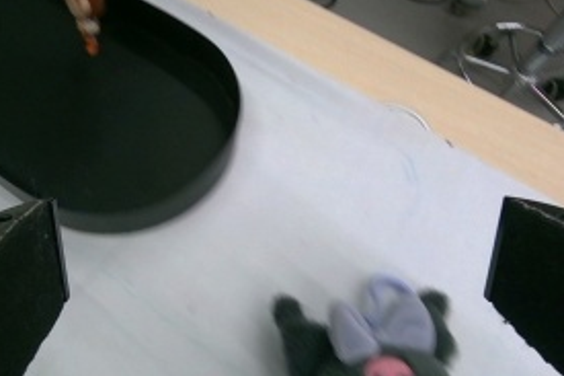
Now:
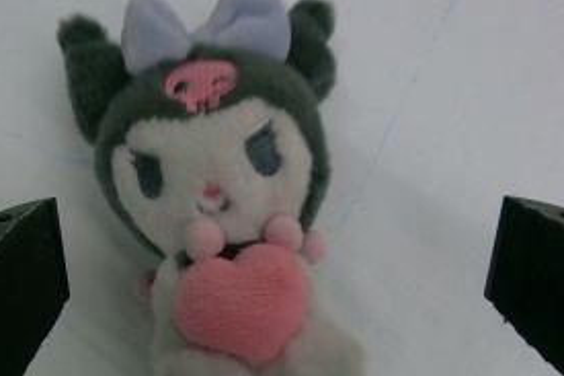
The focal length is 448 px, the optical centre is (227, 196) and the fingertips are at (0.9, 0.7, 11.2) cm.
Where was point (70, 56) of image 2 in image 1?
[286, 328]
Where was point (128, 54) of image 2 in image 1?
[339, 347]
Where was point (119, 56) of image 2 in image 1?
[325, 339]
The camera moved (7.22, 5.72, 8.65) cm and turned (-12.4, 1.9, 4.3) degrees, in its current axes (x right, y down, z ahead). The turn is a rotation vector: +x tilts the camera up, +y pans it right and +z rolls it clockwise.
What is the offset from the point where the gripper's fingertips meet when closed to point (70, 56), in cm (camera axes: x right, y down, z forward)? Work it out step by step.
In image 1: (286, 328)
Lens distortion: small
Without the rotation = (286, 328) rotated by (12.4, -1.9, -4.3) degrees = (275, 223)
Parallax in x = 275 − 70 = 205 px
Pixels from centre = 275 − 227 = 48 px
Depth = (focal length × move right − pixels from centre × move ahead) ÷ parallax = (448 × 7.22 − 48 × 8.65) ÷ 205 = (3234.56 − 415.2) ÷ 205 = 2819.36 ÷ 205 = 13.8 cm
Right of the camera = (x − centre x) × depth ÷ focal length = (70 − 227) × 13.8 ÷ 448 = -4.8 cm
Down from the camera = (y − centre y) × depth ÷ focal length = (56 − 196) × 13.8 ÷ 448 = -4.3 cm
Offset = (right, down, depth) − fingertips = (-4.8, -4.3, 13.8) − (0.9, 0.7, 11.2) = (-5.7, -5.0, 2.6) cm
If I closed now, would that point be between the fingertips? no
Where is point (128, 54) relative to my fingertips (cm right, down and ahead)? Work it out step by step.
In image 1: (339, 347)
Lens distortion: small
Without the rotation = (339, 347) rotated by (12.4, -1.9, -4.3) degrees = (326, 237)
Parallax in x = 326 − 128 = 198 px
Pixels from centre = 326 − 227 = 99 px
Depth = (focal length × move right − pixels from centre × move ahead) ÷ parallax = (448 × 7.22 − 99 × 8.65) ÷ 198 = (3234.56 − 856.35) ÷ 198 = 2378.21 ÷ 198 = 12.0 cm
Right of the camera = (x − centre x) × depth ÷ focal length = (128 − 227) × 12.0 ÷ 448 = -2.7 cm
Down from the camera = (y − centre y) × depth ÷ focal length = (54 − 196) × 12.0 ÷ 448 = -3.8 cm
Offset = (right, down, depth) − fingertips = (-2.7, -3.8, 12.0) − (0.9, 0.7, 11.2) = (-3.6, -4.5, 0.8) cm
If I closed now, would that point be between the fingertips? no
